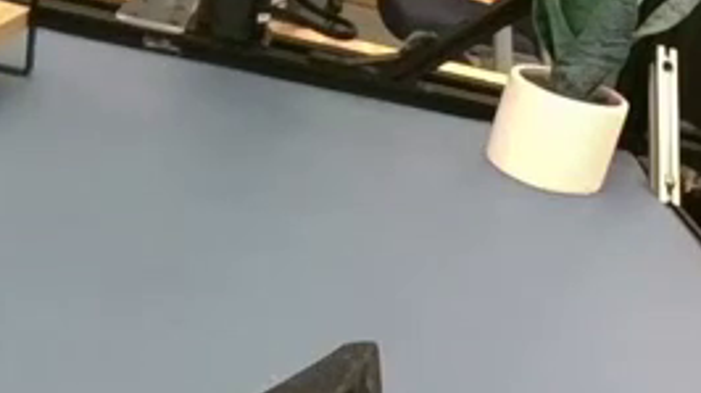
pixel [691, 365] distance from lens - 45 cm
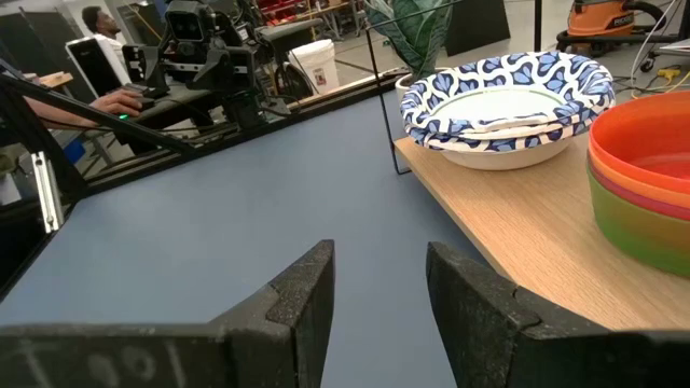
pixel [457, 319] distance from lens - 8 cm
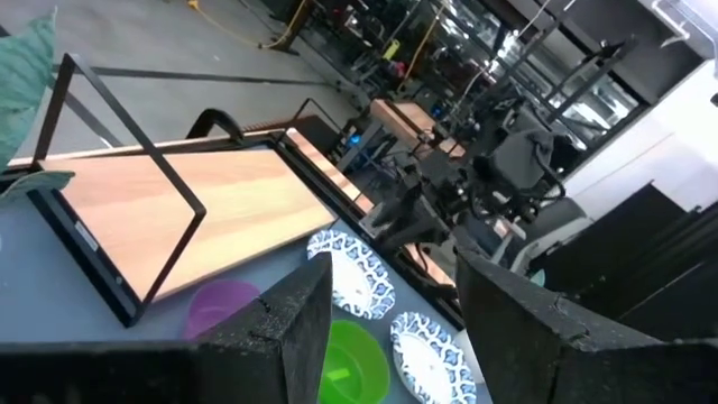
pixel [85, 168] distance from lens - 41 cm
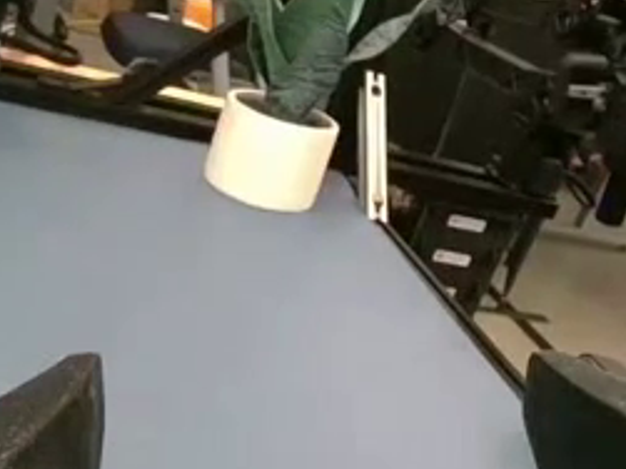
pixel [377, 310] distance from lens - 56 cm
